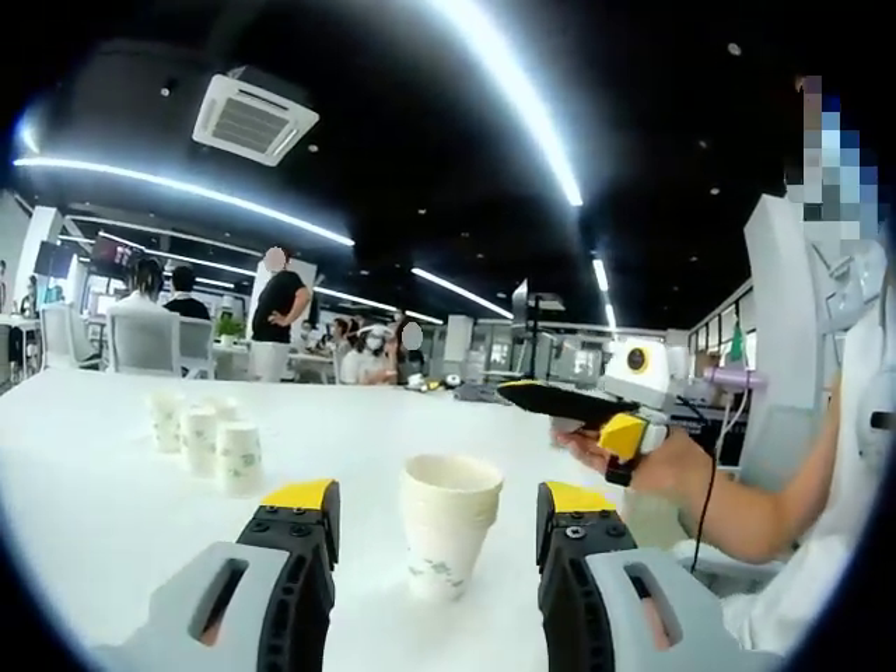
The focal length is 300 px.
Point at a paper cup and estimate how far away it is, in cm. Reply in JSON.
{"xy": [238, 455], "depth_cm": 25.4}
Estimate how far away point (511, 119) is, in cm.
172.2
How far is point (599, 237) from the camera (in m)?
3.141
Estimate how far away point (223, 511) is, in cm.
21.5
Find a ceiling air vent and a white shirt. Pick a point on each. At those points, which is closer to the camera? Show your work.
Ceiling air vent: pixel (249, 136), depth ≈ 151.0 cm
White shirt: pixel (359, 364), depth ≈ 188.9 cm
Compare the depths: 151.0 < 188.9
Closer: ceiling air vent
